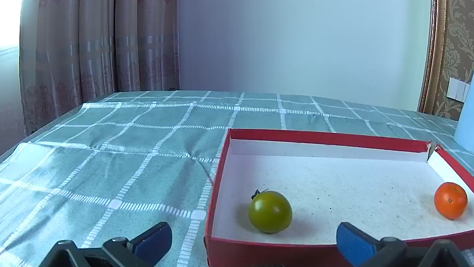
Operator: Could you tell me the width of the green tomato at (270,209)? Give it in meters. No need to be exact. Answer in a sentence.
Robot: The width across the green tomato at (270,209) works out to 0.03 m.
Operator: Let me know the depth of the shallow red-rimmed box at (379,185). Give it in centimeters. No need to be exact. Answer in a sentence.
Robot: The z-distance from the camera to the shallow red-rimmed box at (379,185) is 27 cm.
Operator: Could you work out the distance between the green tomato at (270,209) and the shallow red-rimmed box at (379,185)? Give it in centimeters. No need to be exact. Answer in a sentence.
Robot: Measured in 3D, the distance from the green tomato at (270,209) to the shallow red-rimmed box at (379,185) is 16 cm.
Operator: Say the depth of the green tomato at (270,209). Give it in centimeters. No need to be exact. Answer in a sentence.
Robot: The distance from the camera to the green tomato at (270,209) is 19 cm.
